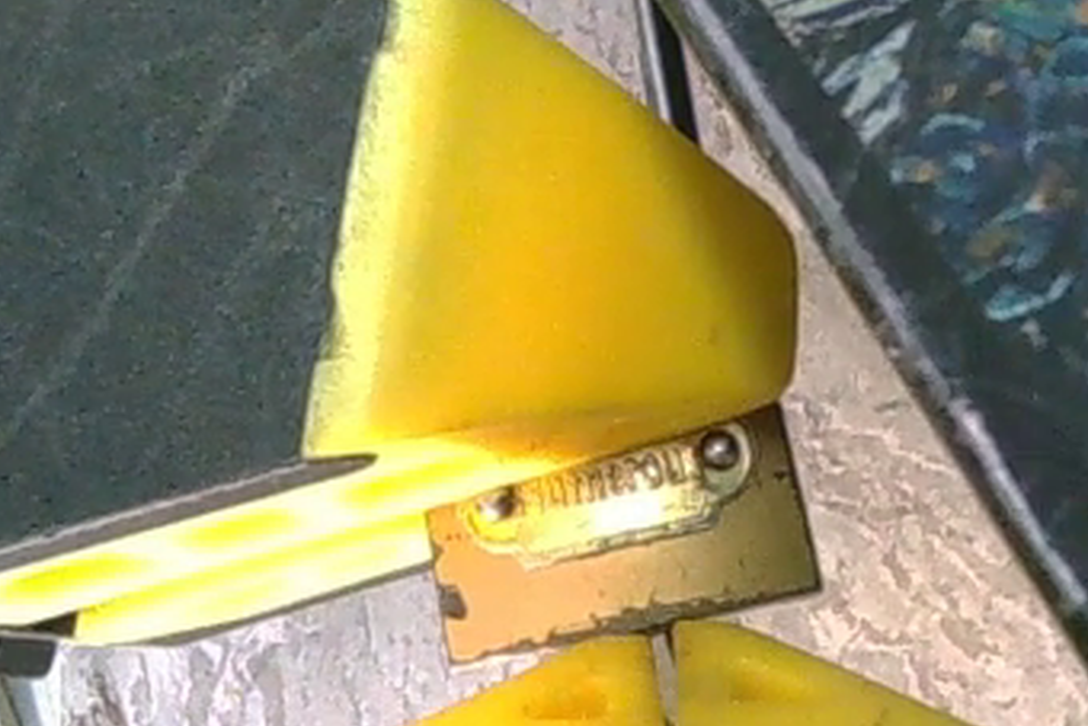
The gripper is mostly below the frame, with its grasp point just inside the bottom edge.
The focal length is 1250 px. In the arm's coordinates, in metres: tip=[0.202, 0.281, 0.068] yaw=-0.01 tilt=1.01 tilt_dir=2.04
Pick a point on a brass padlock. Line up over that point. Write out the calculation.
Brass padlock: at (622, 535)
Going straight down, the gripper lands at: (963, 707)
Offset right in the picture ≈ -0.002 m
Offset up in the picture ≈ 0.011 m
Picture right, in the arm's axes = (cos(yaw), sin(yaw)) = (cos(-0.01), sin(-0.01)) = (1.000, -0.010)
Picture up, in the arm's axes = (-sin(yaw), cos(yaw)) = (0.010, 1.000)
Move = offset right × picture right + offset up × picture up = -0.002 × (1.000, -0.010) + 0.011 × (0.010, 1.000) = (-0.002, 0.011) m
New position = tip + move = (0.202, 0.281) + (-0.002, 0.011) = (0.200, 0.292) m
Length of the move = √((-0.002)² + 0.011²) = 0.011 m
Lined up to begin with (within 0.02 m)? 0.011 < 0.02, so yes
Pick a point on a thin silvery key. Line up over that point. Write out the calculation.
Thin silvery key: at (660, 657)
Going straight down, the gripper lands at: (963, 707)
Offset right in the picture ≈ 0.004 m
Offset up in the picture ≈ 0.002 m
Picture right, in the arm's axes = (cos(yaw), sin(yaw)) = (cos(-0.01), sin(-0.01)) = (1.000, -0.010)
Picture up, in the arm's axes = (-sin(yaw), cos(yaw)) = (0.010, 1.000)
Move = offset right × picture right + offset up × picture up = 0.004 × (1.000, -0.010) + 0.002 × (0.010, 1.000) = (0.004, 0.002) m
New position = tip + move = (0.202, 0.281) + (0.004, 0.002) = (0.206, 0.283) m
Length of the move = √(0.004² + 0.002²) = 0.004 m
Lined up to begin with (within 0.02 m)? 0.004 < 0.02, so yes
